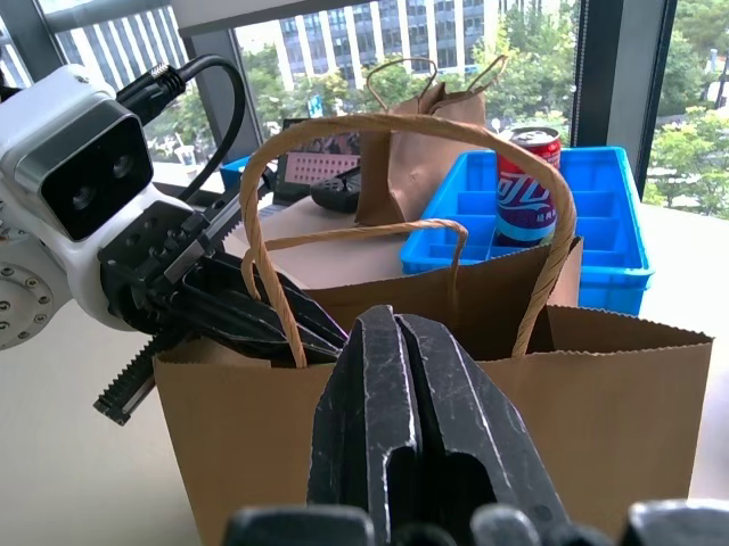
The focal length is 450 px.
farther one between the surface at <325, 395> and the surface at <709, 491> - the surface at <709, 491>
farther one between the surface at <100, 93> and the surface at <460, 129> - the surface at <100, 93>
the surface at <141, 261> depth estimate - 6.7 inches
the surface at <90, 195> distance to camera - 6.0 inches
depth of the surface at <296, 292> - 6.9 inches
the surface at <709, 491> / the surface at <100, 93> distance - 13.4 inches
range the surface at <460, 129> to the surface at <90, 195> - 5.0 inches
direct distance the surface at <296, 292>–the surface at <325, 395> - 4.2 inches
